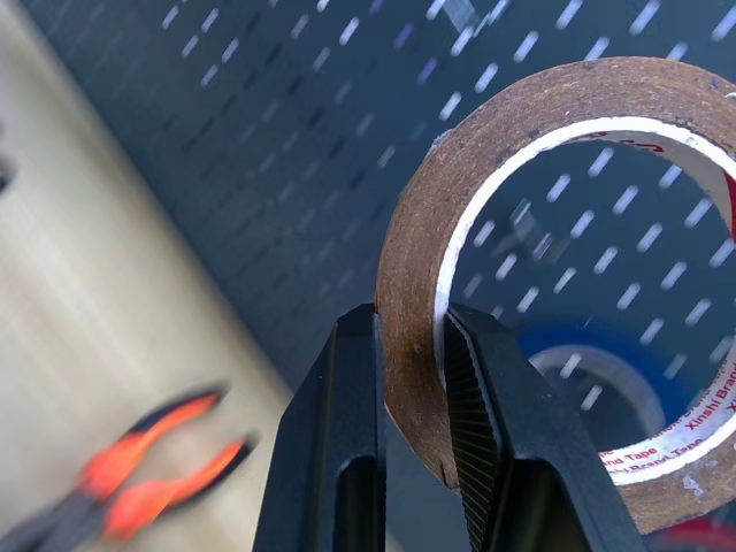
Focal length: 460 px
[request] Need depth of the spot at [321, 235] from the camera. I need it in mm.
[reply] 269 millimeters
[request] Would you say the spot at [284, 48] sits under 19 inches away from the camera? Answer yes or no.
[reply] Yes
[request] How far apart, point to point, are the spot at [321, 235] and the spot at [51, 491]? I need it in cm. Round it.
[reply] 19 centimeters
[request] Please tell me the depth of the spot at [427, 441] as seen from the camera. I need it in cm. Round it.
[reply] 10 centimeters
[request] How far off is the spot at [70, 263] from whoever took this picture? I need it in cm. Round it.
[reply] 29 centimeters
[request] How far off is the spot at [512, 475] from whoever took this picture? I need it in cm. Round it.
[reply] 6 centimeters
